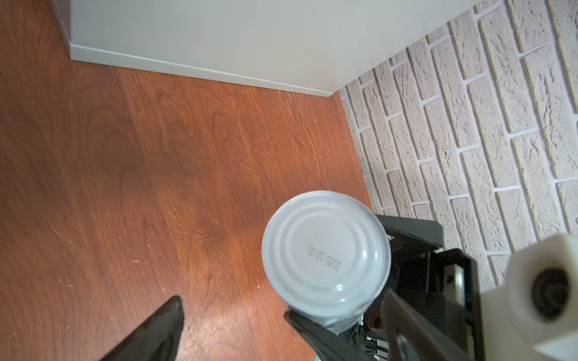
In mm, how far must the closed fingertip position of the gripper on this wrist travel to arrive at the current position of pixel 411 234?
105

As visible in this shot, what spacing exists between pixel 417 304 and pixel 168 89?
33.2 centimetres

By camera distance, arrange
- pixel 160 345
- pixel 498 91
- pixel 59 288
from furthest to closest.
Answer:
pixel 498 91 > pixel 59 288 > pixel 160 345

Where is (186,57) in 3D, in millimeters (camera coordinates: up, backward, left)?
(151, -250, 120)

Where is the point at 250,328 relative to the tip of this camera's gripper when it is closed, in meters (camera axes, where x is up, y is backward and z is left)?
(-0.128, -0.183, 0.045)

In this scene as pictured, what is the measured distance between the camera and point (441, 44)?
0.508 meters

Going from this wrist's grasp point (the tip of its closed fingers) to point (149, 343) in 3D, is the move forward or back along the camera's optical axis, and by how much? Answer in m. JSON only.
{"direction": "back", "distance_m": 0.026}

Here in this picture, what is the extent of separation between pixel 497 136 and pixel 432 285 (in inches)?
21.83

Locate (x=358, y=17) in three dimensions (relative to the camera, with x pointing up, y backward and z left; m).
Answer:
(0.226, -0.286, -0.106)

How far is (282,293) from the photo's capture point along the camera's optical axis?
0.111m

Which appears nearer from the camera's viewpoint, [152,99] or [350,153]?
[152,99]

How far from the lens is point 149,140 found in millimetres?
233

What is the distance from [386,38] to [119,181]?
1.534ft

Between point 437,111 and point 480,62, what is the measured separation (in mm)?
117

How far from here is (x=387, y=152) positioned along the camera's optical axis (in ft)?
2.116

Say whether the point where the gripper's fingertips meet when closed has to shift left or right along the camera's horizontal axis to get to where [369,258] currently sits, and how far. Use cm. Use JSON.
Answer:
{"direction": "right", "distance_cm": 4.9}

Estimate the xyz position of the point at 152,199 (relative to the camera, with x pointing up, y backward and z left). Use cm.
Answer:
(-1.2, -22.4, 14.5)

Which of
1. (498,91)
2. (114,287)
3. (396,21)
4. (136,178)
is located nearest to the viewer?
(114,287)

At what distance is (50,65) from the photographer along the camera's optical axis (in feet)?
0.614

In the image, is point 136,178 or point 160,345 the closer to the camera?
point 160,345

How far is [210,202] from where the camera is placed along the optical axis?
27.2 cm

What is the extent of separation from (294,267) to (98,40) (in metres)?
0.260

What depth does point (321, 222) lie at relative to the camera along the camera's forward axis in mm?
131

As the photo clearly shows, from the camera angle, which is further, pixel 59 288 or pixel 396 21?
pixel 396 21

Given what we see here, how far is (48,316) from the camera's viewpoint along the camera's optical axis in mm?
158

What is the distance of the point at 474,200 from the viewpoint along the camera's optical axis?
0.536m

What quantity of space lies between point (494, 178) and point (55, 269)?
31.08 inches
